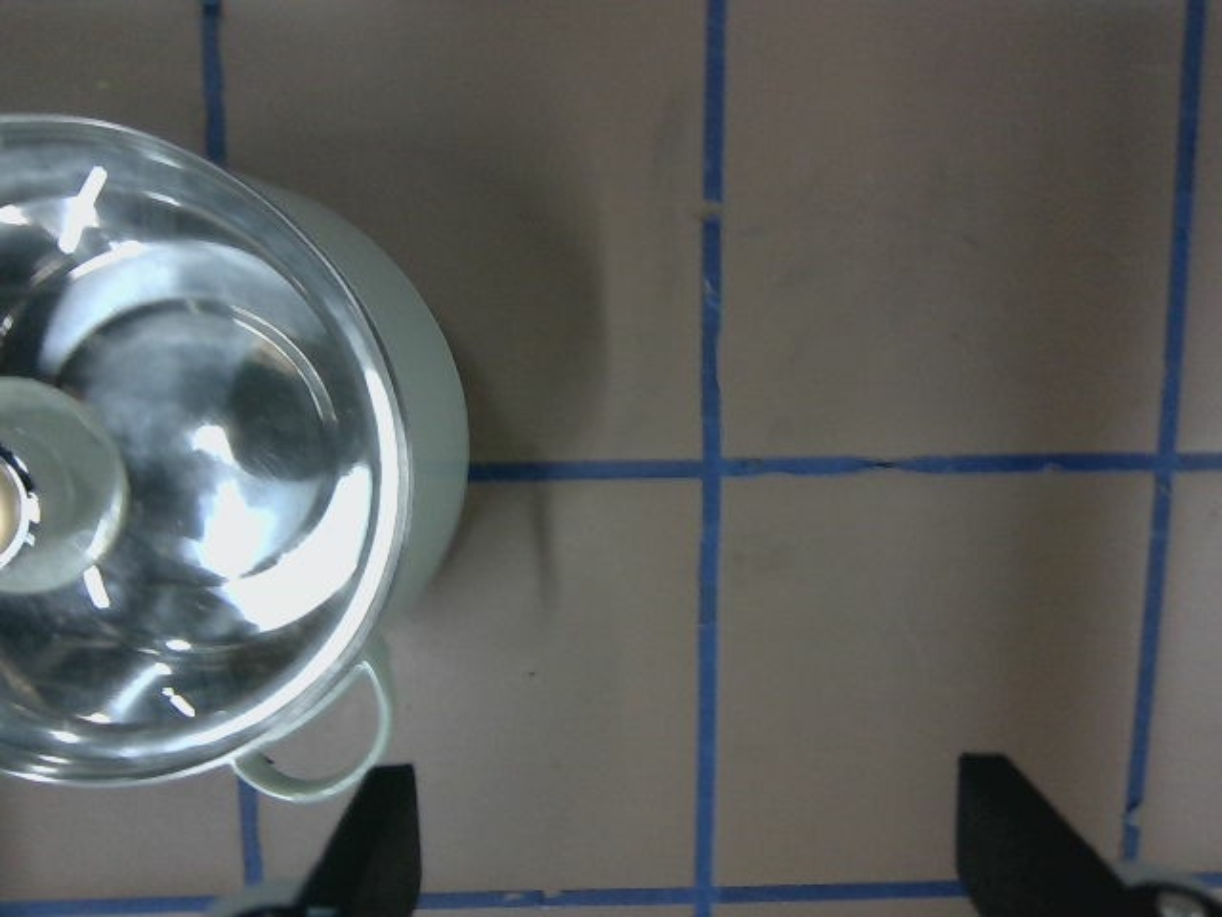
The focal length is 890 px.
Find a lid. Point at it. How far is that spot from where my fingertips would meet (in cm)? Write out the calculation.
Where the fingertips would meet: at (680, 778), depth ≈ 16.0 cm
Lid: at (205, 486), depth ≈ 40.4 cm
Forward = object depth − fingertip depth = 40.4 − 16.0 = 24.4 cm
Right of the fingertips ≈ -19.8 cm
Down from the fingertips ≈ -4.5 cm
Distance = √(forward² + right² + down²) = √(24.4² + (-19.8)² + (-4.5)²) = 31.7 cm
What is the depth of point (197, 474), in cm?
40.5
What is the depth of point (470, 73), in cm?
42.7
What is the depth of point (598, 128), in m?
0.431
